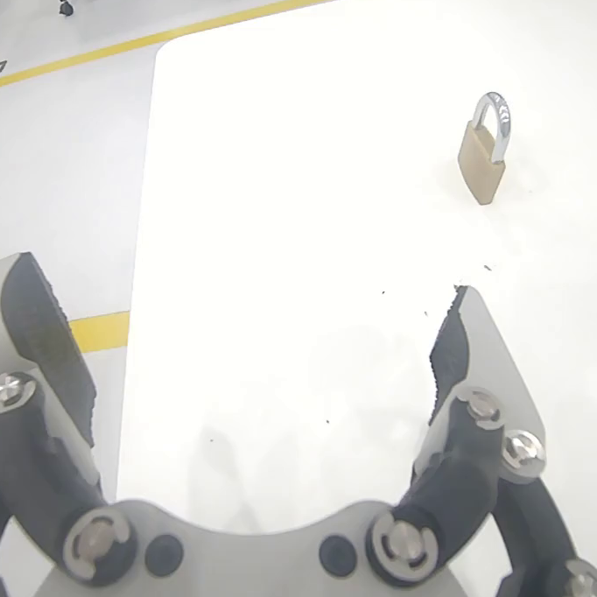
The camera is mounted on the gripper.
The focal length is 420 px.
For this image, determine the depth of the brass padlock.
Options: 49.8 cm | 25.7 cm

25.7 cm

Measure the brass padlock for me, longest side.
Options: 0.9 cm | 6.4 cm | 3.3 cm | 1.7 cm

6.4 cm

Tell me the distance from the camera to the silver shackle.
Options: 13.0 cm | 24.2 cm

24.2 cm

